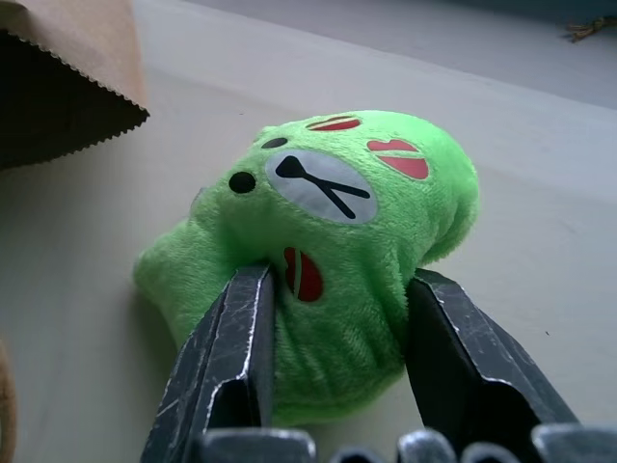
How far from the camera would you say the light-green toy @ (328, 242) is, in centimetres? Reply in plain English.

The light-green toy @ (328, 242) is at a depth of 8.3 cm.

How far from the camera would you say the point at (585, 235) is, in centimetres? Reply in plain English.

The point at (585, 235) is at a depth of 13.9 cm.

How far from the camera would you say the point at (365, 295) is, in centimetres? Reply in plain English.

The point at (365, 295) is at a depth of 8.2 cm.

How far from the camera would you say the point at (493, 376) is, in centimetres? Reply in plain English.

The point at (493, 376) is at a depth of 6.0 cm.

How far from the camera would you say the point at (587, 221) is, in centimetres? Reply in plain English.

The point at (587, 221) is at a depth of 14.3 cm.

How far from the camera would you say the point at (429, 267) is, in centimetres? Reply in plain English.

The point at (429, 267) is at a depth of 12.5 cm.

